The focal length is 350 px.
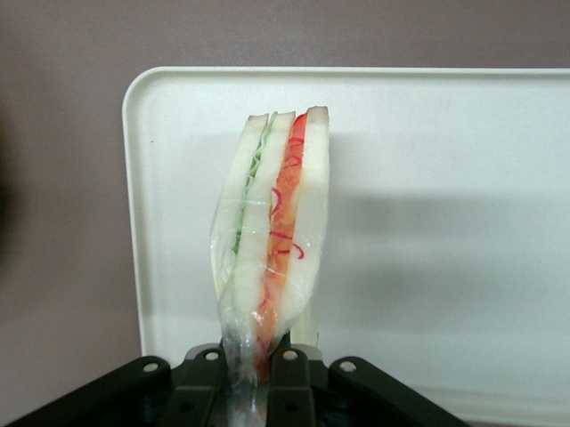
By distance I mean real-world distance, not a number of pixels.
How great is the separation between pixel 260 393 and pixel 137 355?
0.242 metres

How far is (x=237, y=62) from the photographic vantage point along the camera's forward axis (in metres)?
0.249

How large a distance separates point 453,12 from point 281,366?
24.4 centimetres

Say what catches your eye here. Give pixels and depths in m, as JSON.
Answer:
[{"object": "cream-white tray", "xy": [444, 222], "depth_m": 0.257}, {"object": "sandwich", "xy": [272, 232], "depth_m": 0.147}]

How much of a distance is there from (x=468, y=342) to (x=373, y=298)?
8.5cm

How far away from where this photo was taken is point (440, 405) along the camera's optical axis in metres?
0.291

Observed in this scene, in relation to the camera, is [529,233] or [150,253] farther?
[150,253]

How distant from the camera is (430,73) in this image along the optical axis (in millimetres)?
234

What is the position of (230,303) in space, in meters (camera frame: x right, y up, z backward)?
(-0.022, -0.033, -0.131)

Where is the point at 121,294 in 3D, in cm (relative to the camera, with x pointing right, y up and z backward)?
(-14.6, -6.8, -30.3)

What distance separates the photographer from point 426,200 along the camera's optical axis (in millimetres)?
255

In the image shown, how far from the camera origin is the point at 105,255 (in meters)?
0.296

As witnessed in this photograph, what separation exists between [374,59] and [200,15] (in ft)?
0.417

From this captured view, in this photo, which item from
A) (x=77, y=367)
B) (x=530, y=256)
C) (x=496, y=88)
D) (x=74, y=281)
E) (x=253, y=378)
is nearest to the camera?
(x=253, y=378)

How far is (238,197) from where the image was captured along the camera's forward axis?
160mm

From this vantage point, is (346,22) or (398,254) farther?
(398,254)

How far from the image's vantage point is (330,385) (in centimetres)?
10.8

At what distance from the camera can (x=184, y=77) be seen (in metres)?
0.253
